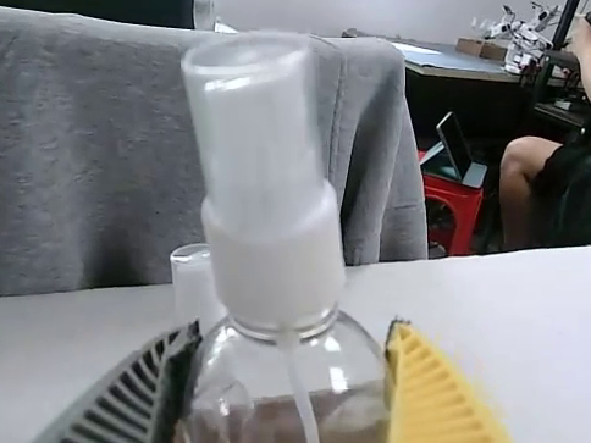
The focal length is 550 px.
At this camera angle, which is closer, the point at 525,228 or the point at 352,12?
the point at 525,228

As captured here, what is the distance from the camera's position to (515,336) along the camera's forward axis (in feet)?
1.42

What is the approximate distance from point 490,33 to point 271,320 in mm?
2255

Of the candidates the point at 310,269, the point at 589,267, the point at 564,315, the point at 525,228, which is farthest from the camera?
the point at 525,228

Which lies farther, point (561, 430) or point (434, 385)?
point (561, 430)

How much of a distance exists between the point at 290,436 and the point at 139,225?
311mm

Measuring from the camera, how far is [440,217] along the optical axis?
5.546 ft

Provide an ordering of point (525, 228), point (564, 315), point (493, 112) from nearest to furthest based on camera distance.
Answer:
point (564, 315), point (525, 228), point (493, 112)

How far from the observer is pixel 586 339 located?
1.454 ft

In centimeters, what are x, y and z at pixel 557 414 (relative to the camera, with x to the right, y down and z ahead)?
(16.6, 12.3, 36.2)

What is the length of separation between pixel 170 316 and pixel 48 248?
3.67 inches

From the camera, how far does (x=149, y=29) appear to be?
331 millimetres

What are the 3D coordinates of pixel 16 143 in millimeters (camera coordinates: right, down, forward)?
(-165, -46, 318)

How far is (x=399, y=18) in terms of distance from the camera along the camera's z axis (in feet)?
6.99

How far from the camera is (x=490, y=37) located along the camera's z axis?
6.902ft

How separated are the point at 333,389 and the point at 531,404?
31.1 centimetres

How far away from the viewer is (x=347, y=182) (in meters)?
0.47

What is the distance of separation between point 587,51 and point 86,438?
171.3 centimetres

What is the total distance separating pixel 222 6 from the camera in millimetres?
1830

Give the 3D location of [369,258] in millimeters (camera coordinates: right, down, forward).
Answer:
(65, 32, 488)

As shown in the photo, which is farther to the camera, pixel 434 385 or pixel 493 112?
pixel 493 112

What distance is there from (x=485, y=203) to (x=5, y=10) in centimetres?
158.7

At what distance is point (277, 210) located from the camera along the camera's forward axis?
0.09m
